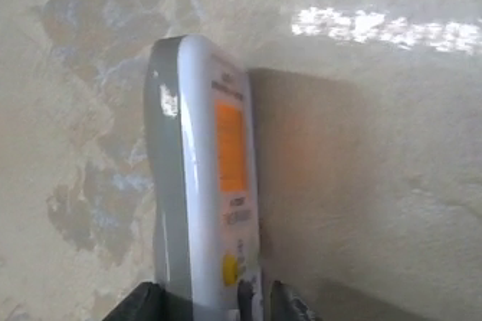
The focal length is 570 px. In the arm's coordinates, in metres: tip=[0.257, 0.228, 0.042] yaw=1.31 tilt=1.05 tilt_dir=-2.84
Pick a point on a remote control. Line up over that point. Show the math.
Remote control: pixel (197, 91)
Going straight down, the gripper lands at: (217, 294)
Error right in the image ≈ 0.007 m, after correcting for the viewing angle (in raw pixels, the point is left of the landing spot)
Error up in the image ≈ 0.051 m
Image right, in the arm's axes = (cos(yaw), sin(yaw)) = (cos(1.31), sin(1.31)) = (0.258, 0.966)
Image up, in the arm's axes = (-sin(yaw), cos(yaw)) = (-0.966, 0.258)
Move = error right × image right + error up × image up = 0.007 × (0.258, 0.966) + 0.051 × (-0.966, 0.258) = (-0.047, 0.020) m
New position = tip + move = (0.257, 0.228) + (-0.047, 0.020) = (0.210, 0.248) m
Distance to move = √((-0.047)² + 0.020²) = 0.051 m
Lined up before moving (within 0.02 m)? 0.051 ≥ 0.02, so no
